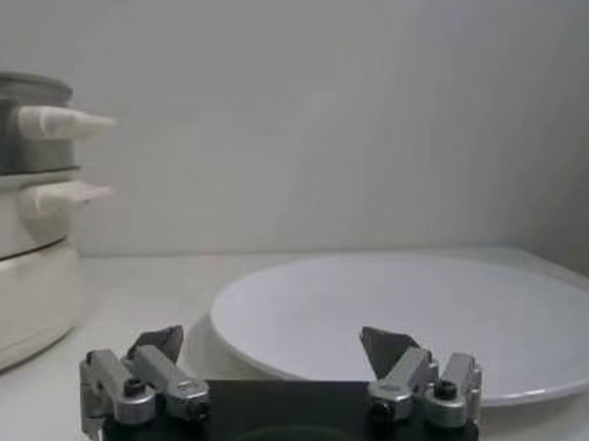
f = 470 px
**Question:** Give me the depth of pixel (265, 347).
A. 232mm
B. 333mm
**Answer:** B

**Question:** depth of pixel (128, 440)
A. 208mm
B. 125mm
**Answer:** B

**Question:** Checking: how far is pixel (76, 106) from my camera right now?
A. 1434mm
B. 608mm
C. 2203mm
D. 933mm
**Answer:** B

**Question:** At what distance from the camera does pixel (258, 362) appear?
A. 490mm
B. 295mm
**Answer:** B

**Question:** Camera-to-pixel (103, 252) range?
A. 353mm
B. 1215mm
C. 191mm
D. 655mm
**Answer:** D

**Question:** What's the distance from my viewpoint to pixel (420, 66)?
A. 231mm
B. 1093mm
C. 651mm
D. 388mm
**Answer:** C

